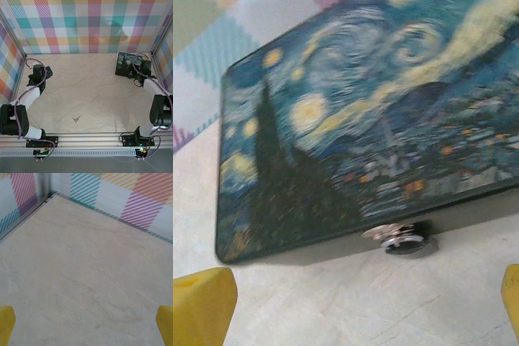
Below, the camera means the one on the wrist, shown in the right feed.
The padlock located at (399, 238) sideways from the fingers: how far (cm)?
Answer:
About 2.0 cm right, I think.
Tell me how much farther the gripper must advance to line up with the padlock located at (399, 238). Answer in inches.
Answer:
Roughly 2.7 in.
